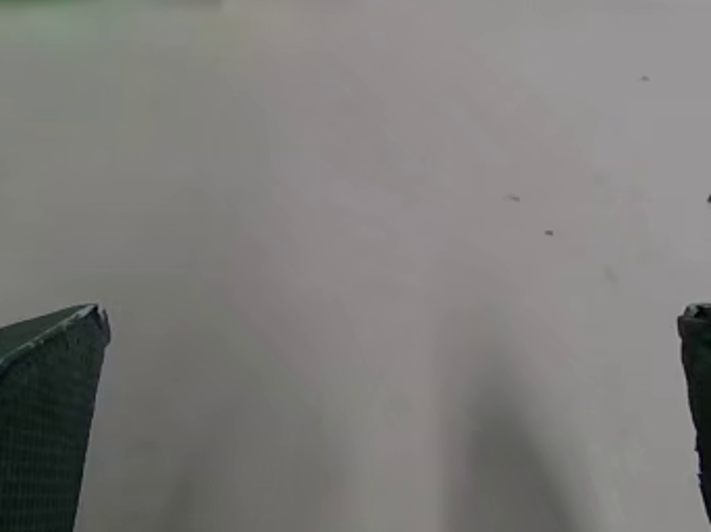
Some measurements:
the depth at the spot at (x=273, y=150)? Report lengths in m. 0.17
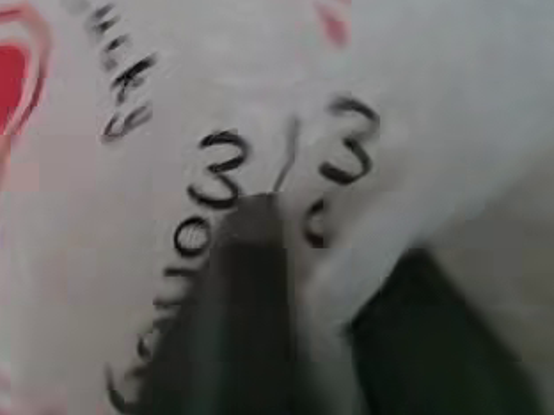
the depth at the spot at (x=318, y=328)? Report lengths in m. 0.07
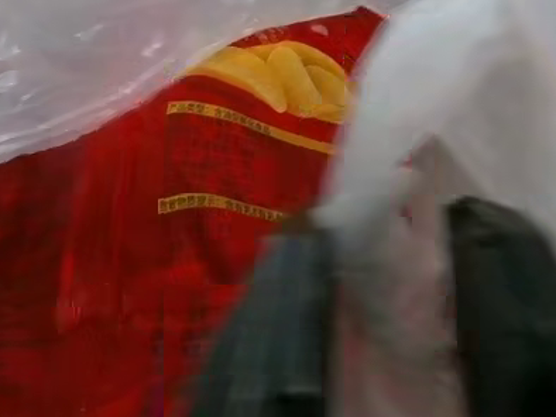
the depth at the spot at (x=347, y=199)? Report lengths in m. 0.09
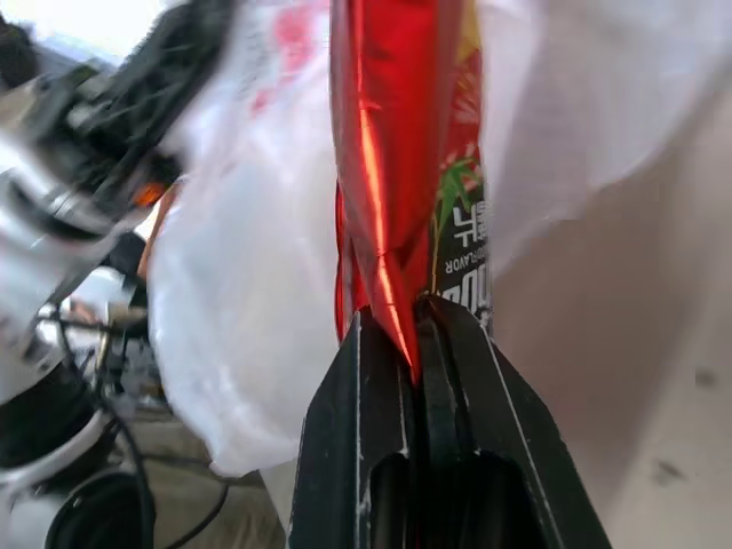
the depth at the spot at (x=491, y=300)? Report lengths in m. 0.12
